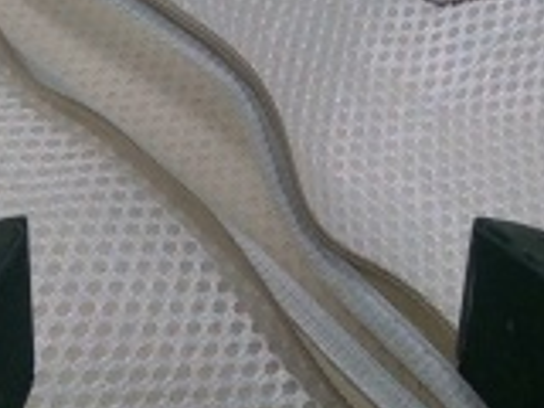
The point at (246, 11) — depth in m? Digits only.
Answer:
0.160
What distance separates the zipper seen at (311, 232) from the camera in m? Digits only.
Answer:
0.145
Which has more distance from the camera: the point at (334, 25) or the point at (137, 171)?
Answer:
point at (334, 25)
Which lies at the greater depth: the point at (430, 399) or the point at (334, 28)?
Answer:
point at (334, 28)
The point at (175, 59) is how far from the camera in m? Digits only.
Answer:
0.145
